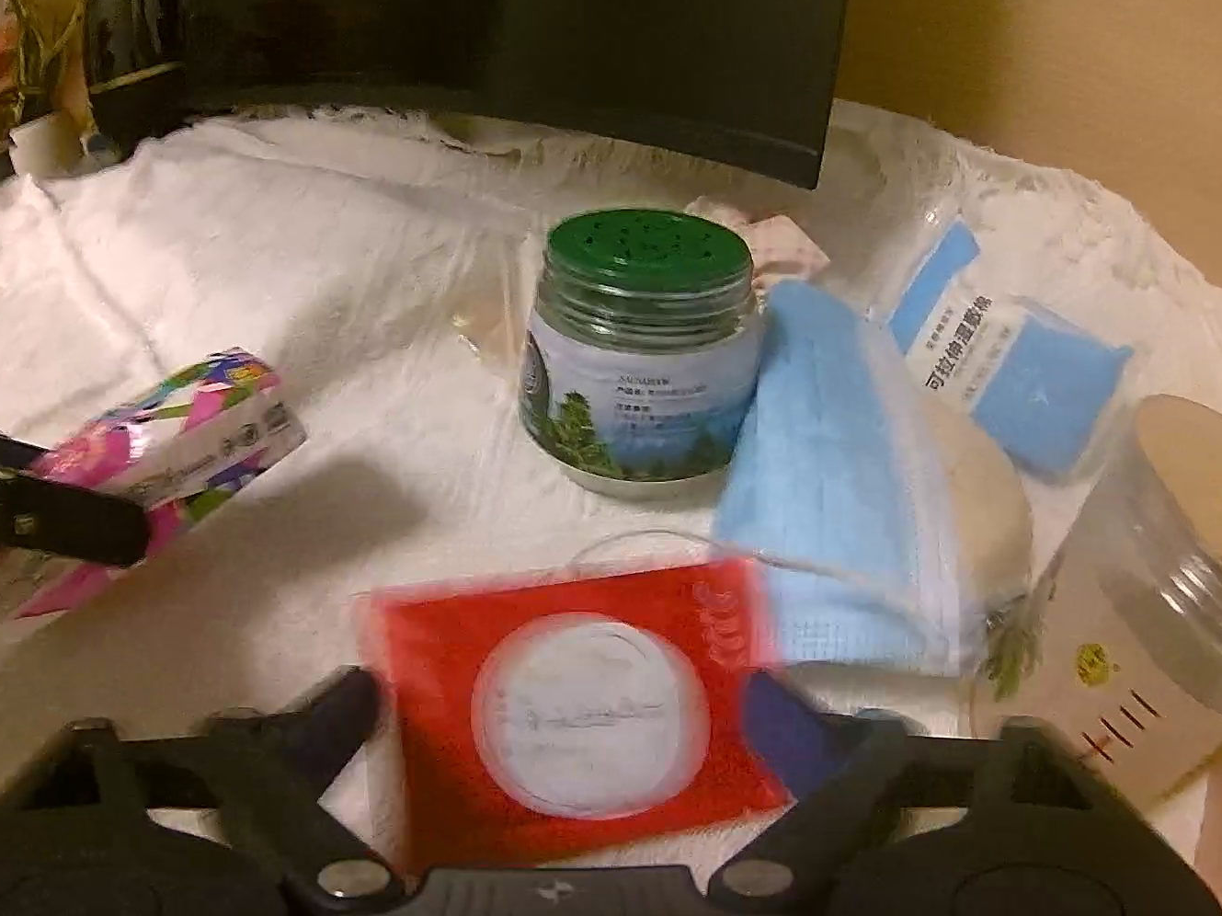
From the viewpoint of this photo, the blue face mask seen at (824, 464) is 17.9 centimetres away.
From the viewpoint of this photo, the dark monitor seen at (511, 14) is 30.4 centimetres away.
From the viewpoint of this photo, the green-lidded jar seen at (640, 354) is 19.4 centimetres away.
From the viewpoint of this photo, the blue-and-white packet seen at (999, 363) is 23.3 centimetres away.
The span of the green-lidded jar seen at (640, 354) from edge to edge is 7.4 centimetres.
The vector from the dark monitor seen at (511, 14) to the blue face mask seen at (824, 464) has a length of 30.4 centimetres.
